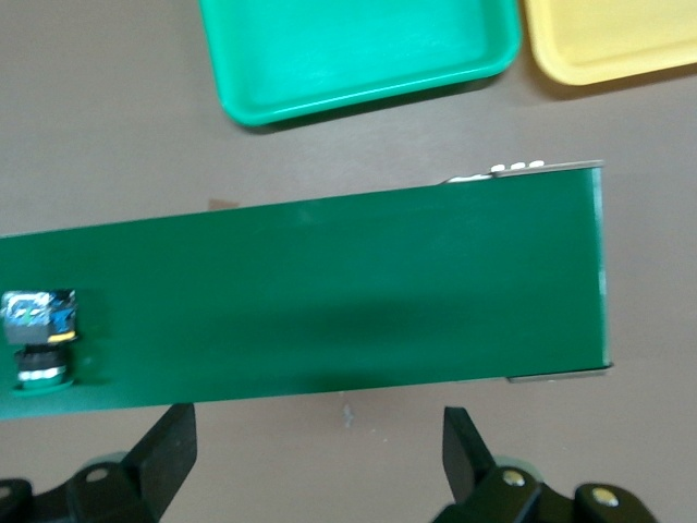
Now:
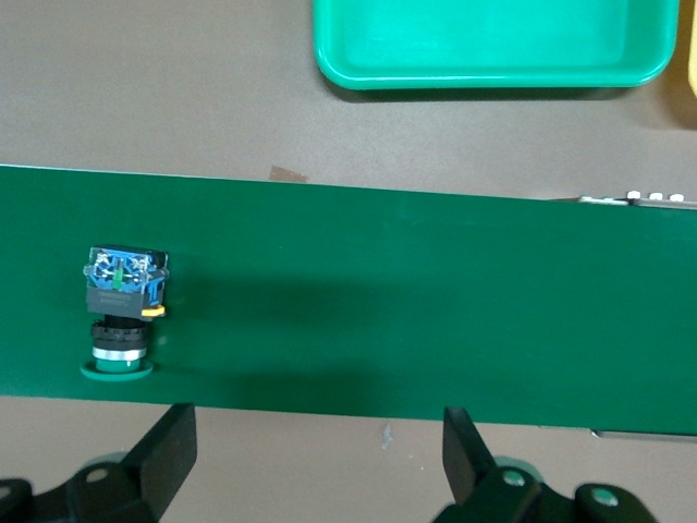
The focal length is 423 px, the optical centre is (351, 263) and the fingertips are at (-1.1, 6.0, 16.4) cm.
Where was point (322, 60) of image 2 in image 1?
[226, 106]
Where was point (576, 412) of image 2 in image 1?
[489, 364]
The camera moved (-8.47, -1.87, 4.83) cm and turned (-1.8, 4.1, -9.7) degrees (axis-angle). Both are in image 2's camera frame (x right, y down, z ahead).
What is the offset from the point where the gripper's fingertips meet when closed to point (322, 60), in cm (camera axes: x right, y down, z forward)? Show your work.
Same point in image 1: (226, 106)
Lens distortion: small
With the camera's turn undone = (226, 106) rotated by (1.8, -4.1, 9.7) degrees = (221, 65)
Disparity in x = 221 − 322 = -101 px
Pixels from centre = 221 − 351 = -130 px
Depth = (focal length × move right − pixels from centre × move ahead) ÷ disparity = (423 × (-8.47) − (-130) × 4.83) ÷ (-101) = (-3582.81 − (-627.9)) ÷ (-101) = -2954.91 ÷ (-101) = 29.3 cm
Right of the camera = (x − centre x) × depth ÷ focal length = (322 − 351) × 29.3 ÷ 423 = -2.0 cm
Down from the camera = (y − centre y) × depth ÷ focal length = (60 − 263) × 29.3 ÷ 423 = -14.1 cm
Offset = (right, down, depth) − fingertips = (-2.0, -14.1, 29.3) − (-1.1, 6.0, 16.4) = (-0.9, -20.1, 12.9) cm
Between the fingers? no
